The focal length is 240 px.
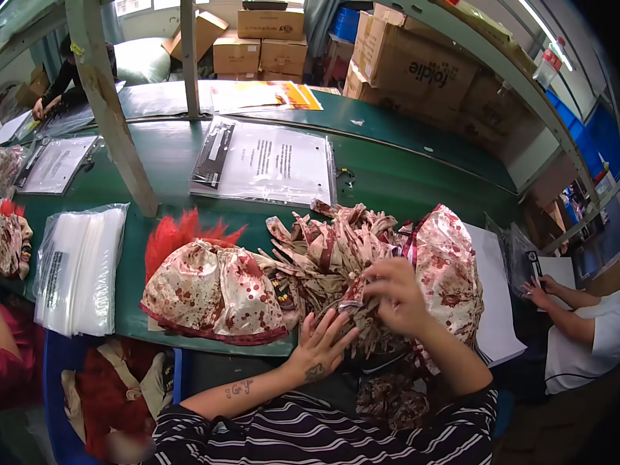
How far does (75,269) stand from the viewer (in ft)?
1.177

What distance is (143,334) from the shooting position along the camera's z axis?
0.384m

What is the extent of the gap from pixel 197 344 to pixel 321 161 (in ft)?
2.042

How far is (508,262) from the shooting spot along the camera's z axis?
760 mm

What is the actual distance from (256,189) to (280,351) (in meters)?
0.413

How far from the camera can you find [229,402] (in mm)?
342

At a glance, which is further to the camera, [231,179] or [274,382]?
[231,179]

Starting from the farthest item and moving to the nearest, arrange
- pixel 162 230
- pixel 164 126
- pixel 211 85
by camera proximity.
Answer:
pixel 211 85, pixel 164 126, pixel 162 230

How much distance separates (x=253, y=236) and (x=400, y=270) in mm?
357

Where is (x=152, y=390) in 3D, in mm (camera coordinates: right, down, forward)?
(-417, 436, 438)

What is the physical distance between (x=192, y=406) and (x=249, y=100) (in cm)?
99.2

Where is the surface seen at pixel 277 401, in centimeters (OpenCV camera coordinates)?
(-6.0, 36.3, 41.6)

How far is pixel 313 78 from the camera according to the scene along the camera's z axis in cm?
217.9

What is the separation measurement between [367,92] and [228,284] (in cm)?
112.1

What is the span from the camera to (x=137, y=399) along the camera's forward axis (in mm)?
427

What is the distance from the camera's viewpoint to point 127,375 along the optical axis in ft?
1.596

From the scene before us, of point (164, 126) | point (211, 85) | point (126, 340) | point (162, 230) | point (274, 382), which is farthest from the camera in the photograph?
point (211, 85)

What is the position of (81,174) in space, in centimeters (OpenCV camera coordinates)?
(-76.5, -21.1, 51.1)

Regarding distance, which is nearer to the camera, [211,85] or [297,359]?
[297,359]

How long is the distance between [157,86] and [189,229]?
3.390 ft

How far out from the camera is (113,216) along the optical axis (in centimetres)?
44.9

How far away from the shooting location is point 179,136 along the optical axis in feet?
2.481

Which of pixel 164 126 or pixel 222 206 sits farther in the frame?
pixel 164 126
